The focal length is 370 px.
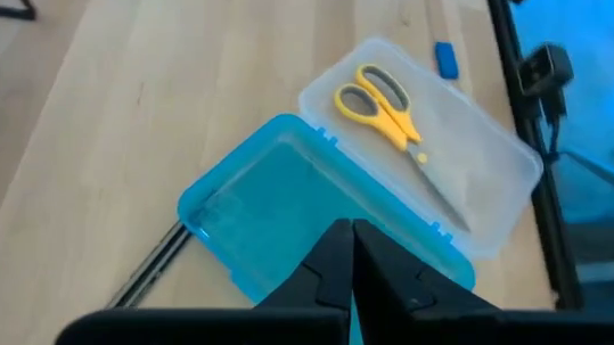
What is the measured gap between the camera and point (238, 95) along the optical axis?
0.364 meters

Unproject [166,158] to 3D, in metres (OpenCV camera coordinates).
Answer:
(-0.122, -0.012, 0.323)

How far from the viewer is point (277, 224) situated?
0.314 metres

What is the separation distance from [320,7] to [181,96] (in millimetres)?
200

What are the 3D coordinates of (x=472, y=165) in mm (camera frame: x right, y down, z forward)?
(171, -7, 377)

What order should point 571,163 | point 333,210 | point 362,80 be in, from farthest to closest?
1. point 571,163
2. point 362,80
3. point 333,210

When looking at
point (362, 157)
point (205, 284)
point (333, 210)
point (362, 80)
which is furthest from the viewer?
point (362, 80)

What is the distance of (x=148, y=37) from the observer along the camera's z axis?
1.233 feet

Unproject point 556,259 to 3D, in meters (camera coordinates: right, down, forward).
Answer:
(0.237, 0.082, 0.341)

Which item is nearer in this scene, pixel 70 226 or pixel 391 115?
pixel 70 226

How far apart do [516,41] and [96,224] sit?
20.13 inches

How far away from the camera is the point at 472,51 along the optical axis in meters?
0.450

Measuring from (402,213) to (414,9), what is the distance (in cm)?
28.3

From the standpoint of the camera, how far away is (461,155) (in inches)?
14.93

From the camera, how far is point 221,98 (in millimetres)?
359

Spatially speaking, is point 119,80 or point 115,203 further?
point 119,80

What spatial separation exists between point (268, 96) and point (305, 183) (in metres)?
0.100

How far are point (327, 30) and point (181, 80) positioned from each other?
0.173 meters

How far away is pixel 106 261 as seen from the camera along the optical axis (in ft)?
0.920

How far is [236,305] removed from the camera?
28.2 cm

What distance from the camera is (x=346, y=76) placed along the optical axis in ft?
1.296

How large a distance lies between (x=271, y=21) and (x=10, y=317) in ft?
1.156

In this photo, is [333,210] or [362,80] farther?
[362,80]
